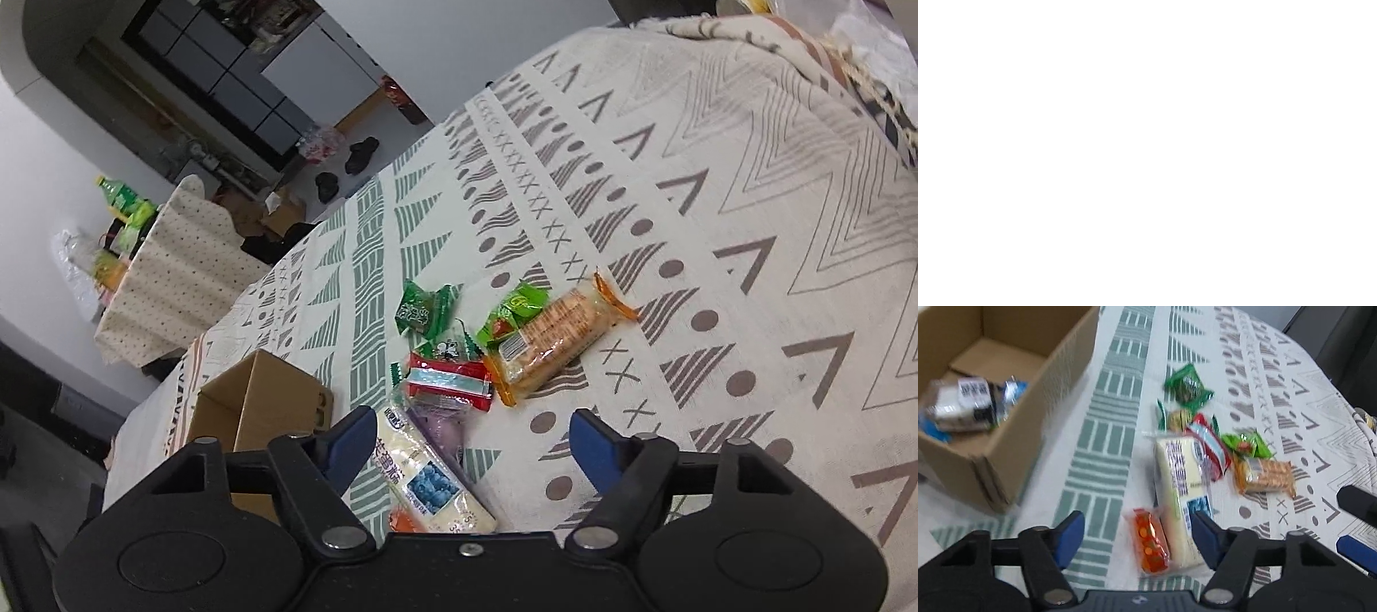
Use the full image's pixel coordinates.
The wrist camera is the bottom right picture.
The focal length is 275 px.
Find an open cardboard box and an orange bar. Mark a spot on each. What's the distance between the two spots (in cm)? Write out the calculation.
Open cardboard box: pixel (1054, 359), depth ≈ 17.8 cm
Orange bar: pixel (1150, 542), depth ≈ 21.2 cm
Offset in the image plane ≈ 15.3 cm
Depth offset = 21.2 - 17.8 = 3.4 cm
Distance = sqrt(offset in the image plane^2 + depth offset^2) = sqrt(15.3^2 + 3.4^2) = 15.7 cm
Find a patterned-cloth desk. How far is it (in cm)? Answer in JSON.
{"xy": [1179, 326], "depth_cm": 44.5}
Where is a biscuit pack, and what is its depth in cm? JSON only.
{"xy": [1266, 477], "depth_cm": 28.6}
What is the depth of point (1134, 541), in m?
0.220
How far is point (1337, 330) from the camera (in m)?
0.532
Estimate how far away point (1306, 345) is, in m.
1.199
